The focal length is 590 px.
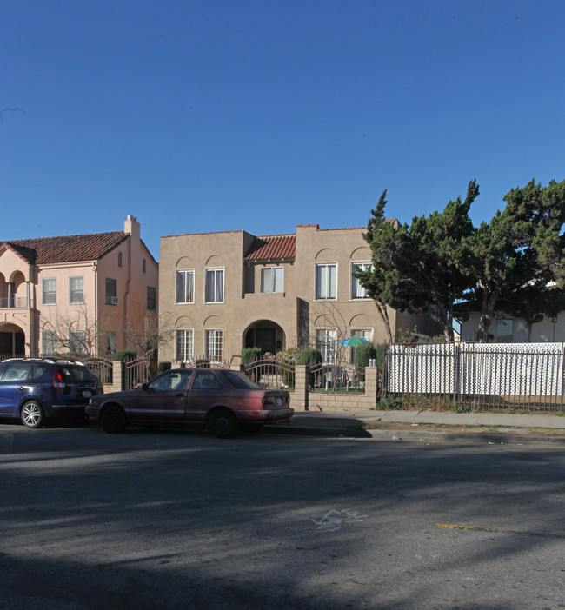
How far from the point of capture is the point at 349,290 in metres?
25.3

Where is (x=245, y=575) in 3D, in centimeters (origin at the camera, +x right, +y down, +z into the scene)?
(-29, 212, 462)

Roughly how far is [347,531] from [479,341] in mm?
14764

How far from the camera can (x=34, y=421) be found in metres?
13.6

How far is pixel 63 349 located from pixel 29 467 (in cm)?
2154

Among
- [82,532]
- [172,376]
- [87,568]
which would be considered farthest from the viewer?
[172,376]

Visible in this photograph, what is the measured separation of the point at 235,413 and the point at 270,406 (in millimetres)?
715

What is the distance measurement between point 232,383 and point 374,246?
8752 mm

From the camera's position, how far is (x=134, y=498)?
22.7 ft

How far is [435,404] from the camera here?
1570cm

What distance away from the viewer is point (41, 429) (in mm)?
13602

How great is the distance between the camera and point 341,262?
25469mm

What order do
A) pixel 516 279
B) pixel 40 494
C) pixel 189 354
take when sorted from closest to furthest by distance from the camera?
pixel 40 494 < pixel 516 279 < pixel 189 354

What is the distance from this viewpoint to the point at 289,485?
759 centimetres

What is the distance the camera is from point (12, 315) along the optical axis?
3130 cm

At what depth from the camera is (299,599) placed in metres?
4.19

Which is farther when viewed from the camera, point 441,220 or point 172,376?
point 441,220

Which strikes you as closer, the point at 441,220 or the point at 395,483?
the point at 395,483

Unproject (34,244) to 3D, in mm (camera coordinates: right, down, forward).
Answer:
(-14427, -3512, 34250)

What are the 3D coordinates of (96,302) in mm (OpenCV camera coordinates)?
(-9509, -111, 30188)

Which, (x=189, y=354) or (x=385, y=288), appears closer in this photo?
(x=385, y=288)

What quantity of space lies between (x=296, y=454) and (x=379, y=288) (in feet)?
37.6

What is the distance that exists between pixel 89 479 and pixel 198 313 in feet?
65.6
